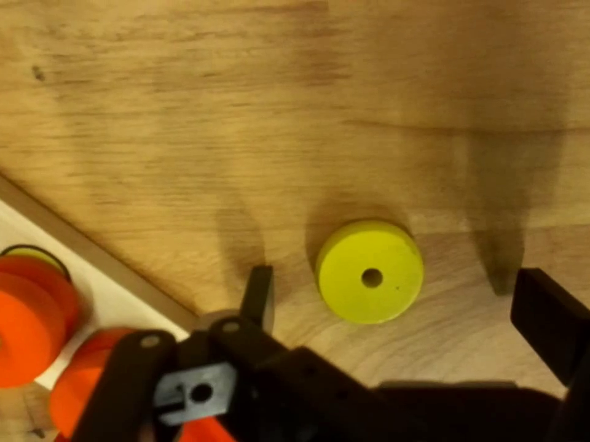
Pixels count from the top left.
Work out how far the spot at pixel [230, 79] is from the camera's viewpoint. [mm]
approx. 140 mm
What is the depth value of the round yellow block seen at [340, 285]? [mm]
approx. 152 mm
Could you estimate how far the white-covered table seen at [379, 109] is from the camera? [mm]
no white-covered table visible
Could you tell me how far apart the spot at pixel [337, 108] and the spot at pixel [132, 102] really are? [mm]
approx. 64 mm
